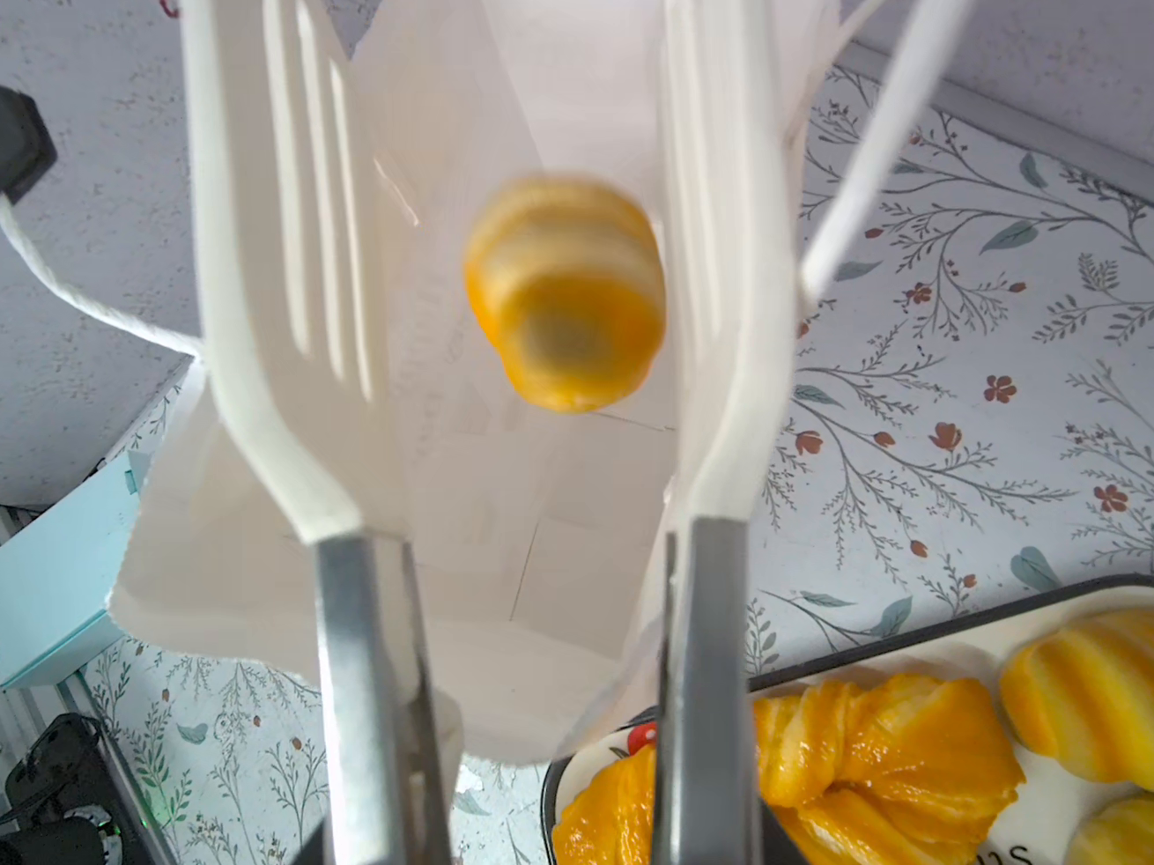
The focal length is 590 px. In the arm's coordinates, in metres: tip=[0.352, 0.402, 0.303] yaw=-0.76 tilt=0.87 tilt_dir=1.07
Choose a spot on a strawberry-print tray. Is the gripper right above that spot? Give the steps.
Strawberry-print tray: pixel (971, 645)
Going straight down, the gripper lands at: (544, 775)
Error right in the picture ~ 0.149 m
Error up in the picture ~ 0.026 m
Picture right, in the arm's axes = (cos(yaw), sin(yaw)) = (cos(-0.76), sin(-0.76)) = (0.725, -0.689)
Picture up, in the arm's axes = (-sin(yaw), cos(yaw)) = (0.689, 0.725)
Move = error right * picture right + error up * picture up = 0.149 * (0.725, -0.689) + 0.026 * (0.689, 0.725) = (0.126, -0.084) m
New position = tip + move = (0.352, 0.402) + (0.126, -0.084) = (0.478, 0.318) m
Length of the move = sqrt(0.126**2 + (-0.084)**2) = 0.151 m
Lined up (within 0.02 m)? 0.151 >= 0.02, so no
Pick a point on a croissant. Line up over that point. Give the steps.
Croissant: pixel (1123, 692)
Going straight down, the gripper lands at: (544, 775)
Error right in the picture ~ 0.193 m
Error up in the picture ~ 0.004 m
Picture right, in the arm's axes = (cos(yaw), sin(yaw)) = (cos(-0.76), sin(-0.76)) = (0.725, -0.689)
Picture up, in the arm's axes = (-sin(yaw), cos(yaw)) = (0.689, 0.725)
Move = error right * picture right + error up * picture up = 0.193 * (0.725, -0.689) + 0.004 * (0.689, 0.725) = (0.143, -0.130) m
New position = tip + move = (0.352, 0.402) + (0.143, -0.130) = (0.495, 0.272) m
Length of the move = sqrt(0.143**2 + (-0.130)**2) = 0.193 m
Lined up to begin with (within 0.02 m)? 0.193 >= 0.02, so no
